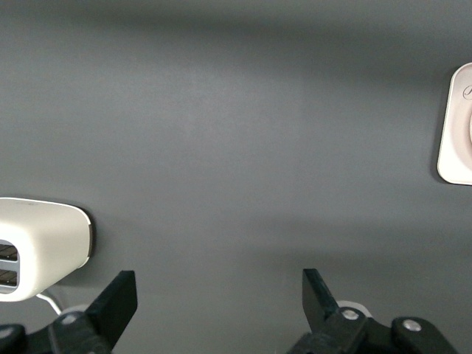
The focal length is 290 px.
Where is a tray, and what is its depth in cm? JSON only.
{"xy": [456, 125], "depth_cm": 53.3}
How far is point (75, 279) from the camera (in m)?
0.616
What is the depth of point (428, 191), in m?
0.552
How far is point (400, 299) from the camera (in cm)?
57.9
